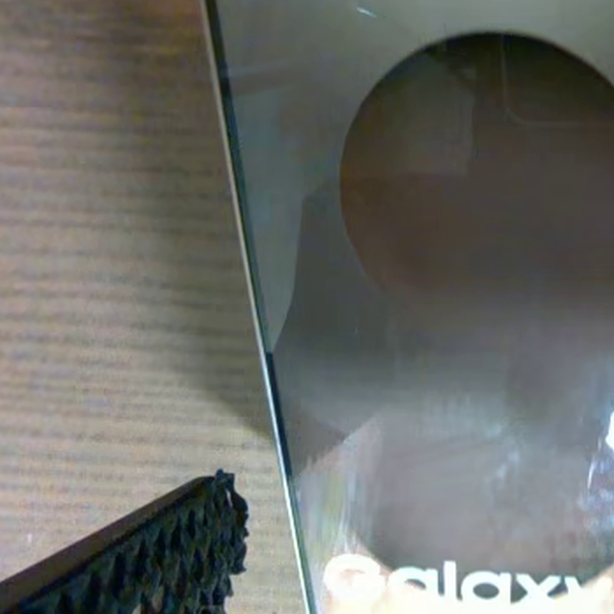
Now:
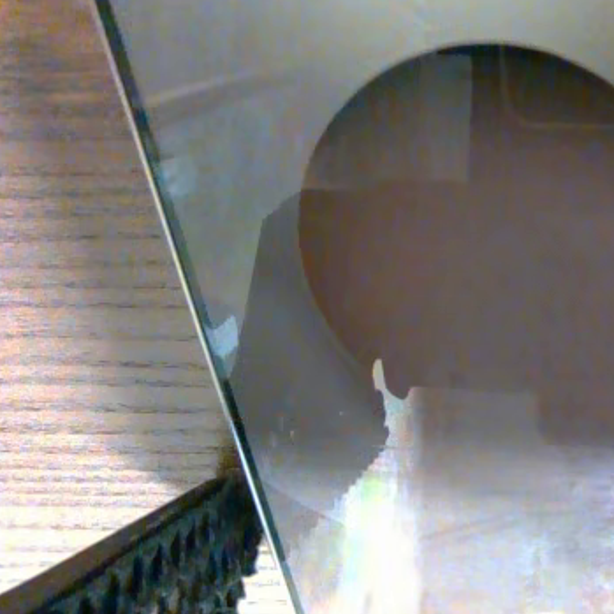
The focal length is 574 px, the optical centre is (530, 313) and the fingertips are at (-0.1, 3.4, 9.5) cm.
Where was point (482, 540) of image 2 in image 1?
[462, 457]
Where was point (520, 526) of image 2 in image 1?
[498, 443]
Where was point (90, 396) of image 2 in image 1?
[163, 329]
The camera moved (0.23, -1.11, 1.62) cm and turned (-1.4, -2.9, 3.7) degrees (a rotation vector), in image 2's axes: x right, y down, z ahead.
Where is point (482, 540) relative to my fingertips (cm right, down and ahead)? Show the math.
Match in image 1: (462, 457)
Lens distortion: small
With the camera's turn undone = (462, 457) rotated by (1.4, 2.9, -3.7) degrees = (500, 445)
Shift in y = 445 - 540 = -95 px
Pixels from centre = 445 - 313 = 132 px
Depth = (focal length · move down - pixels from centre · move ahead) / shift = (574 · (-1.11) - 132 · 1.62) / (-95) = (-637.14 - 213.84) / (-95) = -850.98 / (-95) = 9.0 cm
Right of the camera = (x - centre x) · depth / focal length = (482 - 530) · 9.0 / 574 = -0.8 cm
Down from the camera = (y - centre y) · depth / focal length = (540 - 313) · 9.0 / 574 = 3.6 cm
Offset = (right, down, depth) - fingertips = (-0.8, 3.6, 9.0) - (-0.1, 3.4, 9.5) = (-0.7, 0.2, -0.5) cm
Would closing now pinch that exact spot? yes
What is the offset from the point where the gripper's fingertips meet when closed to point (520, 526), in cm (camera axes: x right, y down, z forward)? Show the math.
Match in image 1: (498, 443)
Lens distortion: small
With the camera's turn undone = (498, 443) rotated by (1.4, 2.9, -3.7) degrees = (535, 429)
Shift in y = 429 - 526 = -97 px
Pixels from centre = 429 - 313 = 116 px
Depth = (focal length · move down - pixels from centre · move ahead) / shift = (574 · (-1.11) - 116 · 1.62) / (-97) = (-637.14 - 187.92) / (-97) = -825.06 / (-97) = 8.5 cm
Right of the camera = (x - centre x) · depth / focal length = (520 - 530) · 8.5 / 574 = -0.1 cm
Down from the camera = (y - centre y) · depth / focal length = (526 - 313) · 8.5 / 574 = 3.2 cm
Offset = (right, down, depth) - fingertips = (-0.1, 3.2, 8.5) - (-0.1, 3.4, 9.5) = (0.0, -0.2, -1.0) cm
Would closing now pinch that exact spot? yes
